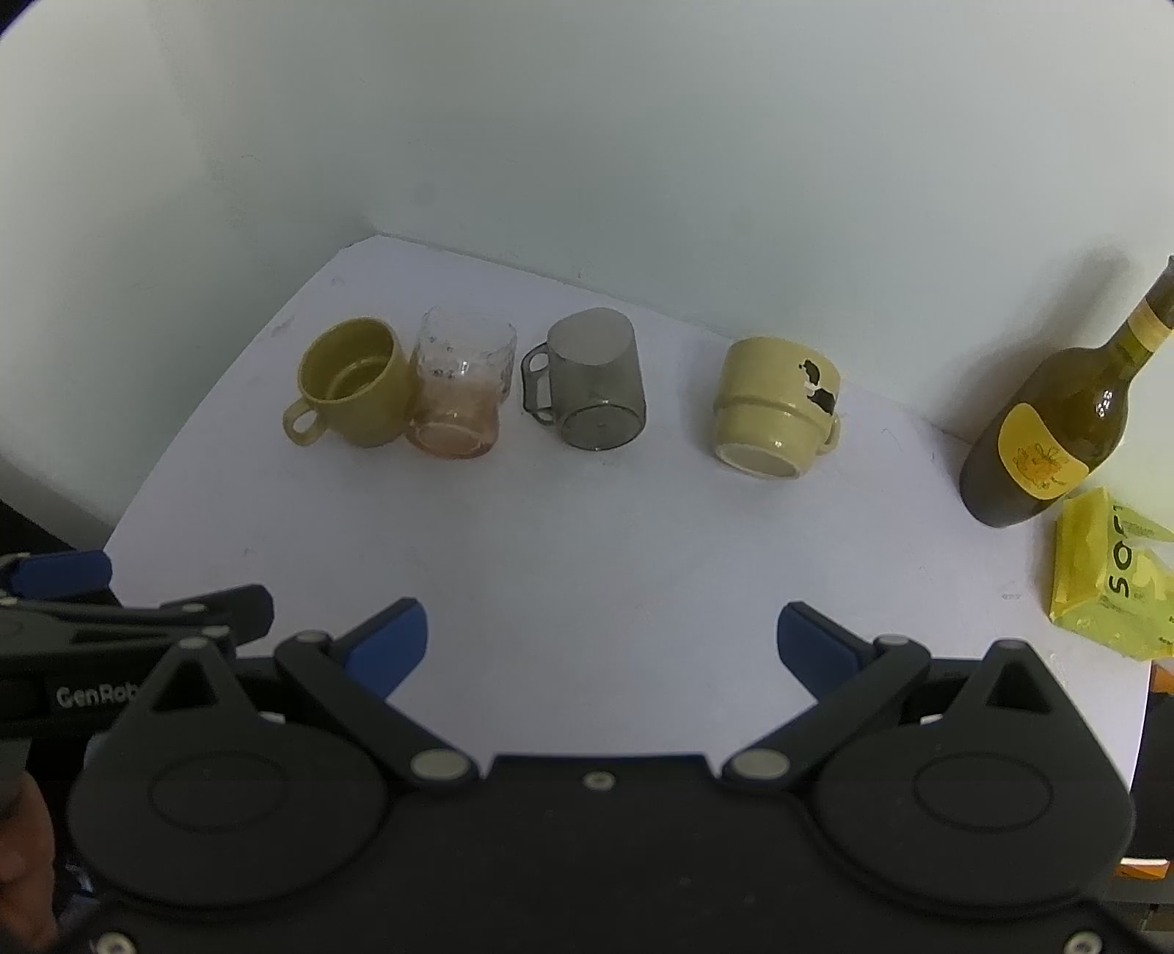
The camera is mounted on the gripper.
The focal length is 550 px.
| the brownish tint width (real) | 2.9 inches |
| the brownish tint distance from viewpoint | 15.6 inches |
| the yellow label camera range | 10.6 inches |
